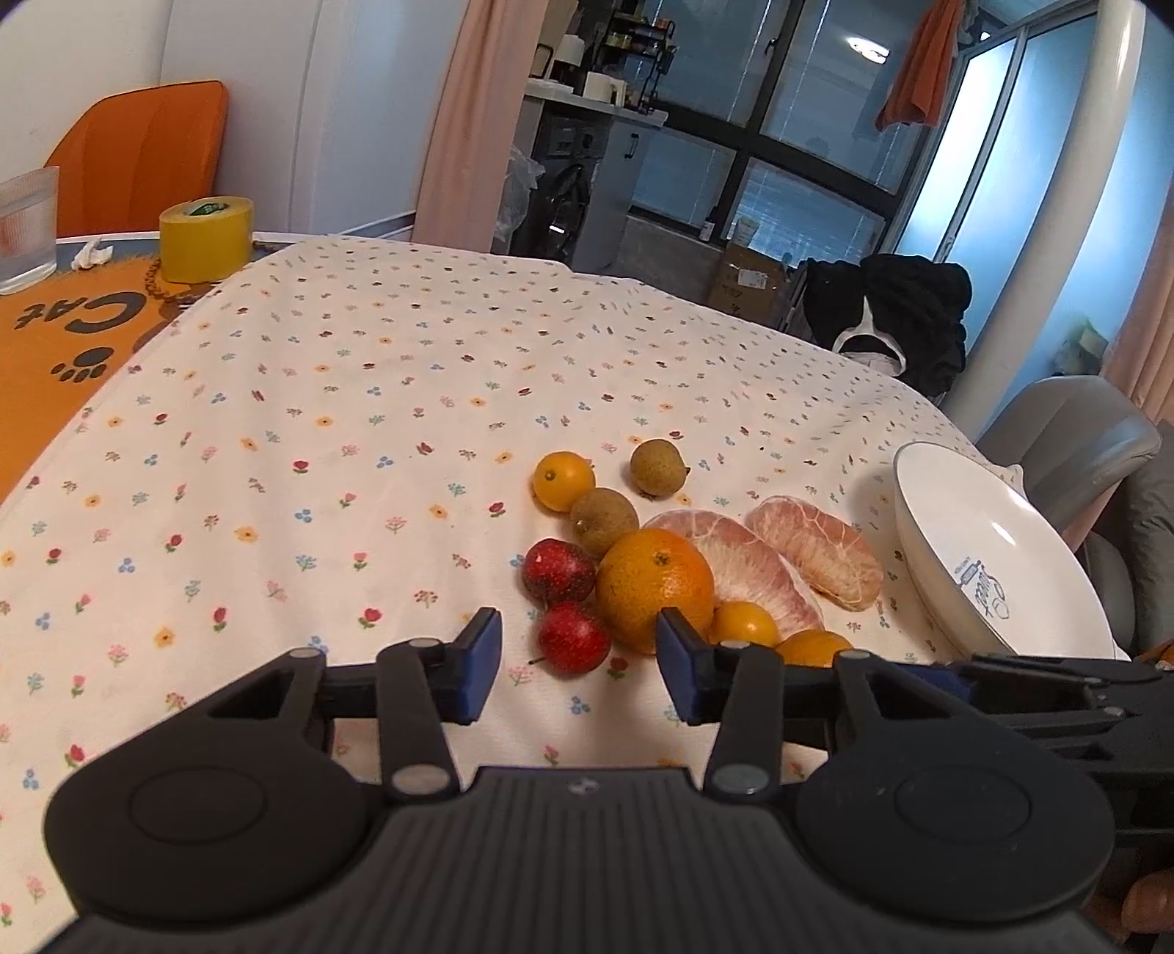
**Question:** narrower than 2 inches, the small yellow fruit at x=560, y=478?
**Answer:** yep

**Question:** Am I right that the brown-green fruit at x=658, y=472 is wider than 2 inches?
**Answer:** nope

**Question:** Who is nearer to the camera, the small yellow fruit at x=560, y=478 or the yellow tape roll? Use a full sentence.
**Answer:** Measured from the camera, the closer of the small yellow fruit at x=560, y=478 and the yellow tape roll is the small yellow fruit.

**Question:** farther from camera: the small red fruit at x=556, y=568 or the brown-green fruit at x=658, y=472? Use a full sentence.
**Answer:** Out of the small red fruit at x=556, y=568 and the brown-green fruit at x=658, y=472, the one further from the camera is the brown-green fruit.

